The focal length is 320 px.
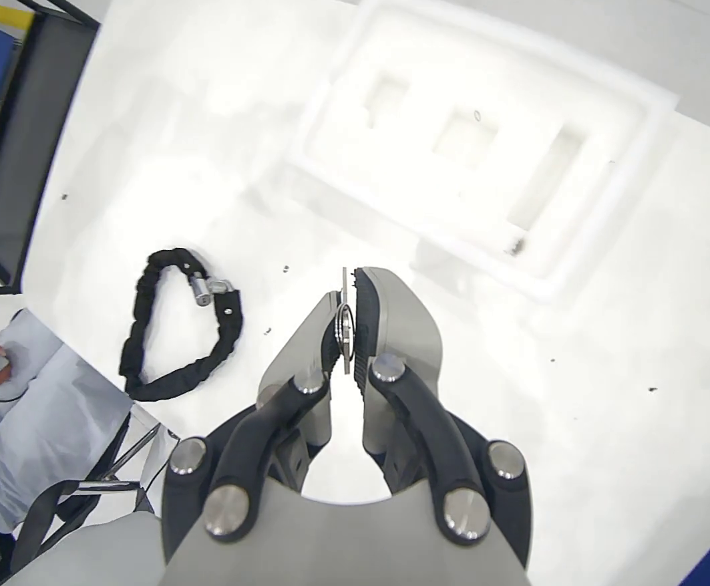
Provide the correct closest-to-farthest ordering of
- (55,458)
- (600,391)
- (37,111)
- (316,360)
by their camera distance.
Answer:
(316,360)
(600,391)
(55,458)
(37,111)

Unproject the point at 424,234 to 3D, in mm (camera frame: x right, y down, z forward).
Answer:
(64, -55, 299)

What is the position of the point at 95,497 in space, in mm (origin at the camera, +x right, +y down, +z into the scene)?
(-654, 515, 764)

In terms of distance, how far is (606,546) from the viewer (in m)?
0.293

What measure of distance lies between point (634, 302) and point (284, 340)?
1.207 ft

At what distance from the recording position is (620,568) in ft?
0.950

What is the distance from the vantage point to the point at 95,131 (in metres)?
0.464

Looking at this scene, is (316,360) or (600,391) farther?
(600,391)

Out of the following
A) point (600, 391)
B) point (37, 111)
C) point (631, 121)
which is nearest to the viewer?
point (631, 121)

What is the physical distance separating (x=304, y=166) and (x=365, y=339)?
0.269m

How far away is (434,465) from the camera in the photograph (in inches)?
2.56

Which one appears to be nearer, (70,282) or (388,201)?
(388,201)

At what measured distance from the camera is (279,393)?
0.083 m

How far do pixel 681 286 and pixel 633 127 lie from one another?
150mm

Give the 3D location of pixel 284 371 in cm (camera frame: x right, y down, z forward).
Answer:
(-2.1, 2.2, 9.1)

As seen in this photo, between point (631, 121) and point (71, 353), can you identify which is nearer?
point (631, 121)

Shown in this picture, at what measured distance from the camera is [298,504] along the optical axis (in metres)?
0.061

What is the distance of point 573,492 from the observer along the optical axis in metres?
0.302

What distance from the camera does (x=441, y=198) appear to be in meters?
0.297

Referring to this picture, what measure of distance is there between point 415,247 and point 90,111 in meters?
0.540

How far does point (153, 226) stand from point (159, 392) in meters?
0.229

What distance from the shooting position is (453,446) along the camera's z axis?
6.8 centimetres

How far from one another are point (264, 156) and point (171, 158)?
14.5 centimetres
